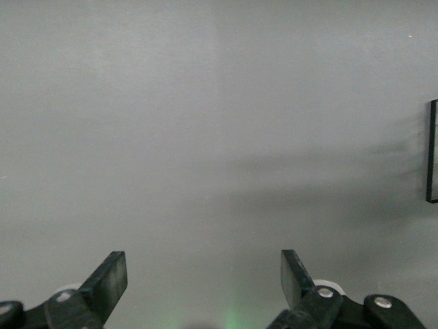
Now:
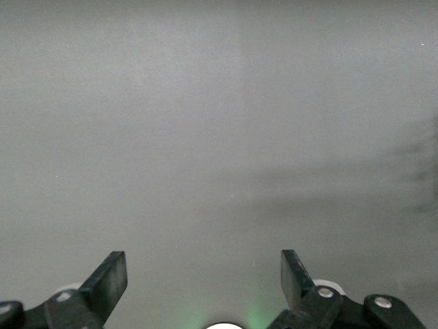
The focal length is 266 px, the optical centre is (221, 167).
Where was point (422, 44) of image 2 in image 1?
[409, 35]
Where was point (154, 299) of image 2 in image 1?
[123, 308]
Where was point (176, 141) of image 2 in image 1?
[144, 137]
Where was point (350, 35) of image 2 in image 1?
[335, 23]
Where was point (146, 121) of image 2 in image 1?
[109, 115]
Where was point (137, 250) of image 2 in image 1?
[103, 257]
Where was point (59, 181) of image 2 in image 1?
[8, 182]
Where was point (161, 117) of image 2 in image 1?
[126, 110]
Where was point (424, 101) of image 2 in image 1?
[409, 97]
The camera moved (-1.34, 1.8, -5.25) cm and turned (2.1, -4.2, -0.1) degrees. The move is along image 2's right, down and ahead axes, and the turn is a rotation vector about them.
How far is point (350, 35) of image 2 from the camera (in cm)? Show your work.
Match in image 1: (335, 23)
Lens distortion: small
Corrected for the turn = (335, 23) rotated by (-2.1, 4.2, 0.1) degrees = (357, 31)
Parallax in x = 357 − 350 = 7 px, too small to triangulate
Depth by eye ≈ 52.9 cm
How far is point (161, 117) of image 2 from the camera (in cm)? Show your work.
Match in image 1: (126, 110)
Lens distortion: small
Corrected for the turn = (126, 110) rotated by (-2.1, 4.2, 0.1) degrees = (148, 121)
Parallax in x = 148 − 161 = -13 px
Pixels from centre = 148 − 221 = -73 px
Depth = (focal length × move right − pixels from centre × move ahead) ÷ parallax = (266 × (-1.34) − (-73) × (-5.25)) ÷ (-13) = (-356.44 − 383.25) ÷ (-13) = -739.69 ÷ (-13) = 56.9 cm
